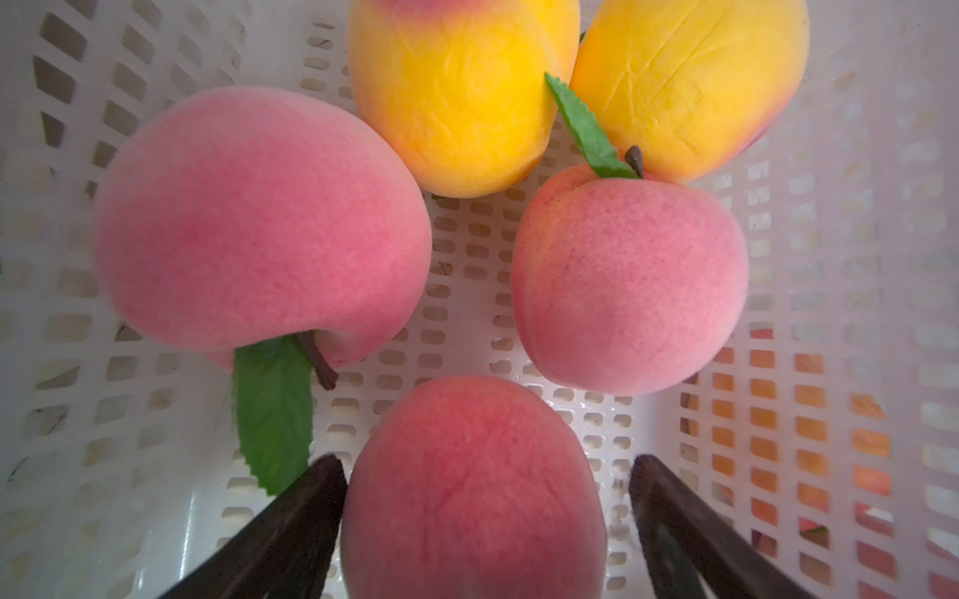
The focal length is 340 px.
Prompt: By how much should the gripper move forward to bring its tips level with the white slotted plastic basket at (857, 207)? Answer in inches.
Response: 2.1

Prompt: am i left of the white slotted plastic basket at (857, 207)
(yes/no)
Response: Yes.

